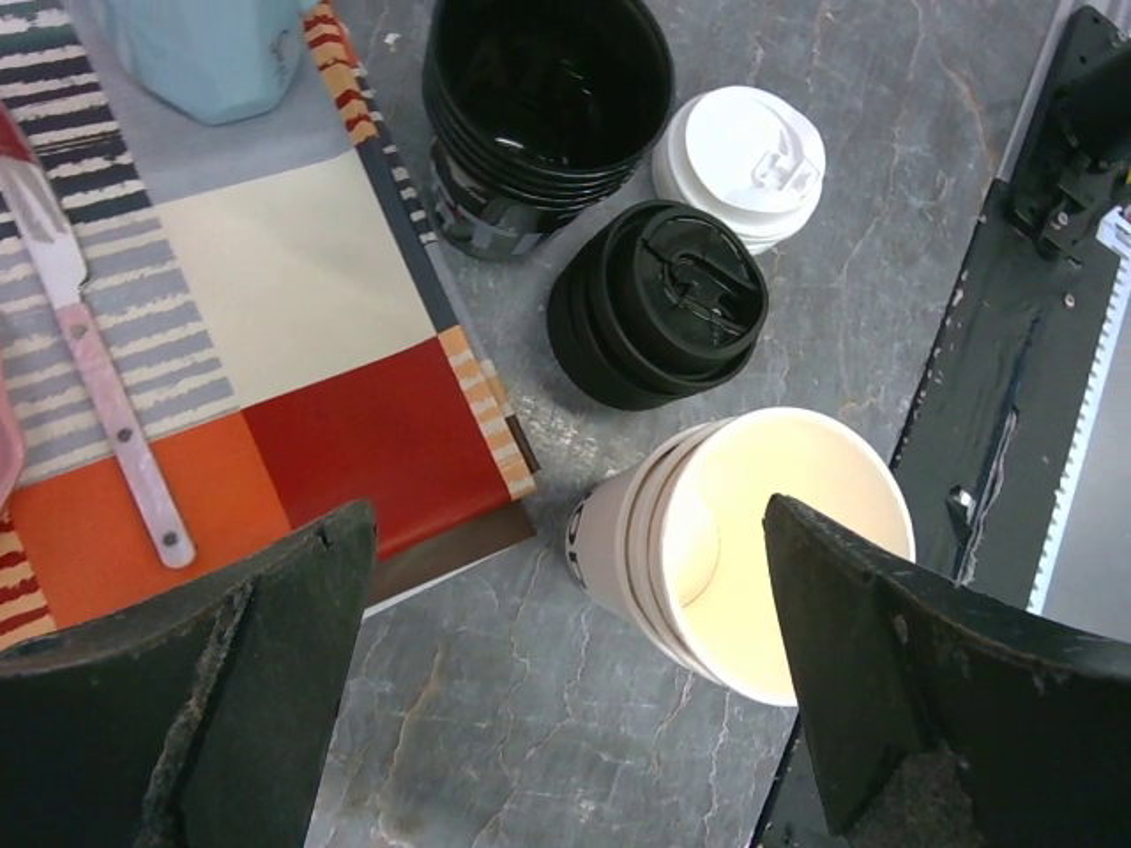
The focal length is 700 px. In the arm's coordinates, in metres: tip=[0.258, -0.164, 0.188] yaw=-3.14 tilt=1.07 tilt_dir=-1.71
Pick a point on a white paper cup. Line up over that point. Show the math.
White paper cup: at (803, 454)
Spot straight below the gripper: (474, 532)
Error right in the picture ≈ 0.094 m
Error up in the picture ≈ 0.023 m
Picture right, in the arm's axes = (cos(yaw), sin(yaw)) = (cos(-3.14), sin(-3.14)) = (-1.000, -0.002)
Picture up, in the arm's axes = (-sin(yaw), cos(yaw)) = (0.002, -1.000)
Move = error right * picture right + error up * picture up = 0.094 * (-1.000, -0.002) + 0.023 * (0.002, -1.000) = (-0.094, -0.023) m
Goal = tip + move = (0.258, -0.164) + (-0.094, -0.023) = (0.164, -0.187) m
Length of the move = sqrt((-0.094)^2 + (-0.023)^2) = 0.097 m
Lined up before the move (within 0.02 m)? 0.097 >= 0.02, so no
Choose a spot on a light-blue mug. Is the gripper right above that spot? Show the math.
Light-blue mug: at (218, 60)
Spot straight below the gripper: (474, 532)
Error right in the picture ≈ -0.109 m
Error up in the picture ≈ 0.173 m
Picture right, in the arm's axes = (cos(yaw), sin(yaw)) = (cos(-3.14), sin(-3.14)) = (-1.000, -0.002)
Picture up, in the arm's axes = (-sin(yaw), cos(yaw)) = (0.002, -1.000)
Move = error right * picture right + error up * picture up = -0.109 * (-1.000, -0.002) + 0.173 * (0.002, -1.000) = (0.109, -0.173) m
Goal = tip + move = (0.258, -0.164) + (0.109, -0.173) = (0.367, -0.337) m
Length of the move = sqrt(0.109^2 + (-0.173)^2) = 0.204 m
Lined up (within 0.02 m)? 0.204 >= 0.02, so no
